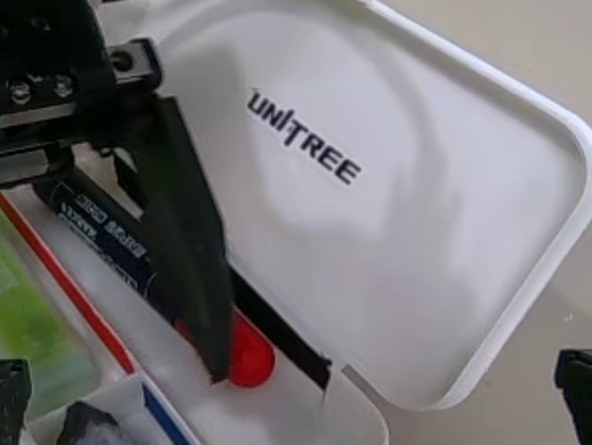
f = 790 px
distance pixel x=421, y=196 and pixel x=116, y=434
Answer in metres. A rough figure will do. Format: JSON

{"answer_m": 0.10}

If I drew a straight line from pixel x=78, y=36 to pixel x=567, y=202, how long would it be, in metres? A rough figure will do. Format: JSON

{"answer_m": 0.12}

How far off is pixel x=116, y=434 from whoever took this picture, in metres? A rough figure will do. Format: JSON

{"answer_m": 0.20}

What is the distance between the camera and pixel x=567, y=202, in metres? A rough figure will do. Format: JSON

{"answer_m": 0.19}

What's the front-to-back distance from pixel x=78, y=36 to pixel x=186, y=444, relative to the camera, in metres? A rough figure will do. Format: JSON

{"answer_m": 0.03}

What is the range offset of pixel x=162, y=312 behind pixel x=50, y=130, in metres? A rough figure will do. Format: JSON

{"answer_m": 0.05}

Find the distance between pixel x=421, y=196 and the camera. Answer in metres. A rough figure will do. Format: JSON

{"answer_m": 0.22}

